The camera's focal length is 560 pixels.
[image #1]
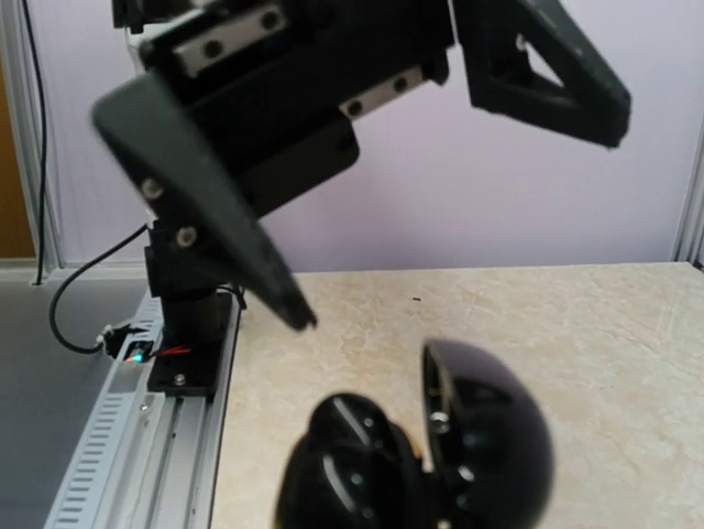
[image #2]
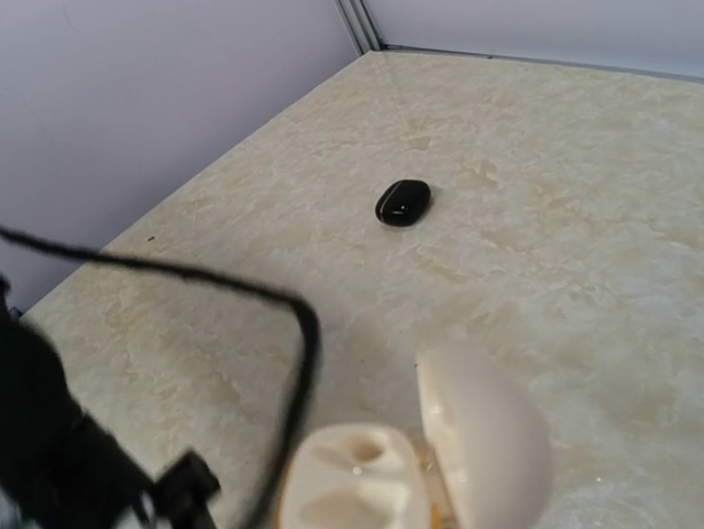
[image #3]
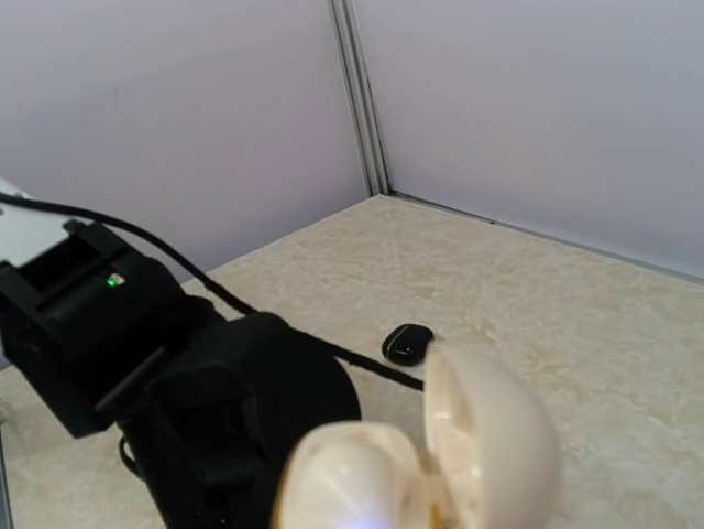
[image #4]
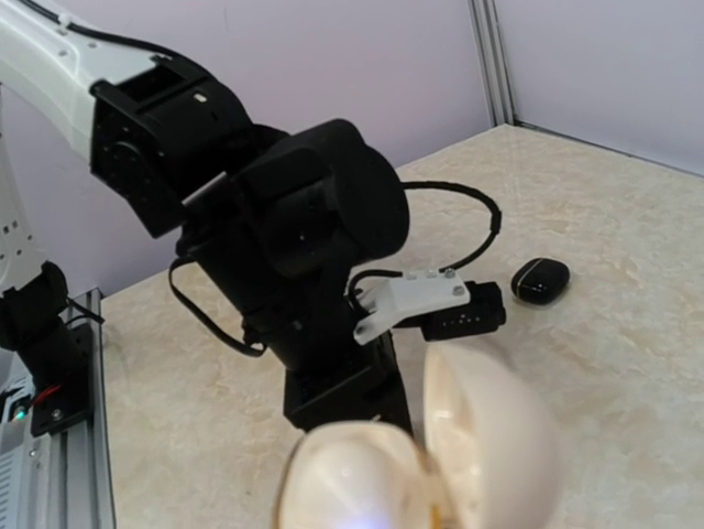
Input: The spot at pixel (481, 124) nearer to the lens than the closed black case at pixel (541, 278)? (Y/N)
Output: N.
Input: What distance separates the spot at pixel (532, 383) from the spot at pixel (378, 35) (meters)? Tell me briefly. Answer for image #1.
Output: Best guess: 0.468 meters.
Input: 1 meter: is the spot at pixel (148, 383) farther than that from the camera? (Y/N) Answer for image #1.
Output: N.
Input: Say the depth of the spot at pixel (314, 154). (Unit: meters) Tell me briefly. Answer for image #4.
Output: Depth: 0.247 meters.
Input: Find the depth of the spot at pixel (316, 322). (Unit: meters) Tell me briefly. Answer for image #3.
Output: Roughly 0.669 meters from the viewpoint.
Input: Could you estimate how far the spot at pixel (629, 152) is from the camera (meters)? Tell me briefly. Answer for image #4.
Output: Looks like 0.745 meters.
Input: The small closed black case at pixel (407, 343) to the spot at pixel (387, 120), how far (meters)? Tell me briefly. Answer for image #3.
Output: ~0.550 meters
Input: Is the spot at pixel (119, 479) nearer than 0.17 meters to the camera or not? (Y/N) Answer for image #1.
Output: N.
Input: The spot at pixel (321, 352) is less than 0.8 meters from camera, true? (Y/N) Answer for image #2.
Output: Y.
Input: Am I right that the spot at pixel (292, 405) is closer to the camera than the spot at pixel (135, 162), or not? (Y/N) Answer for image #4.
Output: N.
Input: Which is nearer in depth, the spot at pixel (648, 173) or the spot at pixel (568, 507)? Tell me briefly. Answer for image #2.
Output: The spot at pixel (568, 507) is closer to the camera.
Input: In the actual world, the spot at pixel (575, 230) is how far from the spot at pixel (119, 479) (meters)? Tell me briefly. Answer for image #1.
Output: About 0.741 meters.
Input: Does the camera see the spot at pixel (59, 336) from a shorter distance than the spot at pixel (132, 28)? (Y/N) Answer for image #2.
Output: Y.
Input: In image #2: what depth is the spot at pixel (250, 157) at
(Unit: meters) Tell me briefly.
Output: I'd estimate 0.794 meters.
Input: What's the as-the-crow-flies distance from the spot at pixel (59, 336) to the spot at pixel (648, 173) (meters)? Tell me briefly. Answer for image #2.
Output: ~0.663 meters
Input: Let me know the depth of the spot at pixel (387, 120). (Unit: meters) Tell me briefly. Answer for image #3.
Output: Its depth is about 0.989 meters.
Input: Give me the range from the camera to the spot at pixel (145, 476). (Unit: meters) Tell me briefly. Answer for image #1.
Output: 0.434 meters.
